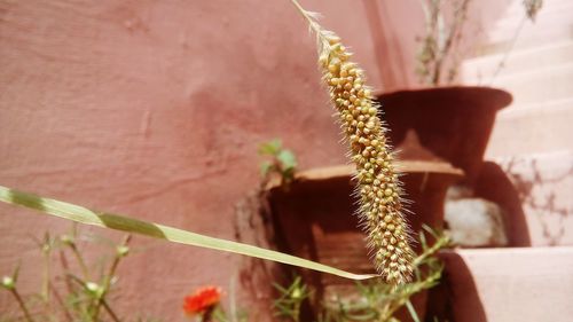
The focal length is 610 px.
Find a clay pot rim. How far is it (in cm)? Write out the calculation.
Location: (350, 172)
Edge pixels: (267, 186), (462, 170)
Apparent size = sqrt((462 - 267)^2 + (186 - 170)^2) = 196 px
Actual size: about 26.0 cm
Depth = focal length * actual size / apparent size = 610 * 26.0 / 196 = 80.9 cm
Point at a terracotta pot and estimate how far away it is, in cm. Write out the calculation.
Location: (336, 224)
Edge pixels: (279, 242), (462, 175)
Apparent size = sqrt((462 - 279)^2 + (242 - 175)^2) = 195 px
Actual size: about 27.0 cm
Depth = focal length * actual size / apparent size = 610 * 27.0 / 195 = 84.5 cm
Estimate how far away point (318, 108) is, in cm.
113.2
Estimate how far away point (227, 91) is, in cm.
94.2
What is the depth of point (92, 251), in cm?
73.9
